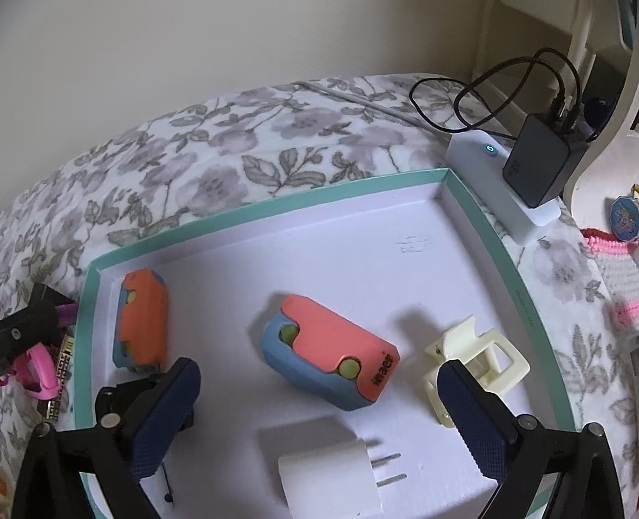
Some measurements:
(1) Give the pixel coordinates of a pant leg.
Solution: This image doesn't seem to have a pant leg in it.
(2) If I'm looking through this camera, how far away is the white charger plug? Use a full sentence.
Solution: Along the camera's viewing axis, the white charger plug is 9.7 cm out.
